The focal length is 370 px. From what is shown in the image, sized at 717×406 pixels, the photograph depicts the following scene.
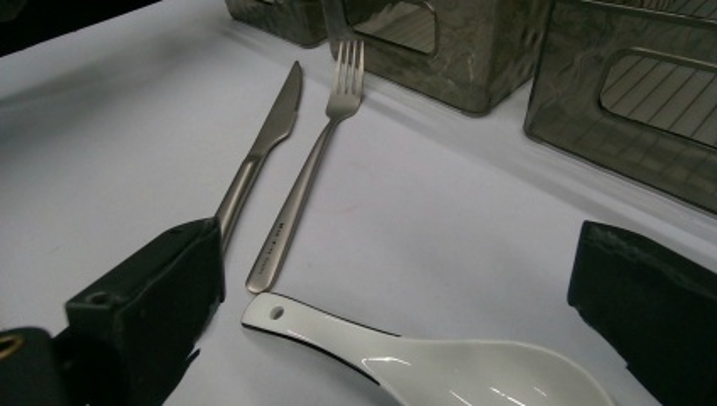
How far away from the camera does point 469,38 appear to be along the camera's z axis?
200 mm

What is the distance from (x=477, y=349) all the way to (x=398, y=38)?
0.267 meters

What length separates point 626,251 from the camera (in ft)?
0.241

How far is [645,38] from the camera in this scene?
5.58 inches

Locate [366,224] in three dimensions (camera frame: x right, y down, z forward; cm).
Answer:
(0.4, 1.0, 18.3)

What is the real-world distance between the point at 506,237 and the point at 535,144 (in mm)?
69

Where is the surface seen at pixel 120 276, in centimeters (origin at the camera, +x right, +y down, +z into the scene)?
(-4.1, 1.3, 6.3)

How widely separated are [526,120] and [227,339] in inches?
7.45

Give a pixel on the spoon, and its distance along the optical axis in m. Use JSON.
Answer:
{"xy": [472, 369], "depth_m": 0.120}

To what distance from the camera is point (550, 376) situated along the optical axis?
110 millimetres

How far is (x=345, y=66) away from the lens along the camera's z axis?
11.15 inches

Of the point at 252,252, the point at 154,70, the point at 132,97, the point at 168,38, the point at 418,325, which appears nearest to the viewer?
the point at 418,325

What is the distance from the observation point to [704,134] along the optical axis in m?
0.190

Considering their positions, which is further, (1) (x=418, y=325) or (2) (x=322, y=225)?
(2) (x=322, y=225)

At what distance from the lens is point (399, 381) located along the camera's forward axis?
121 millimetres

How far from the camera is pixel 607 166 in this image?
0.602 feet

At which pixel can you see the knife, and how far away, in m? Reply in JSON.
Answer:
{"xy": [261, 141], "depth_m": 0.239}

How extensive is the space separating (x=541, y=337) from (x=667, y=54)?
117 mm

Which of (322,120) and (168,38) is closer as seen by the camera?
(322,120)
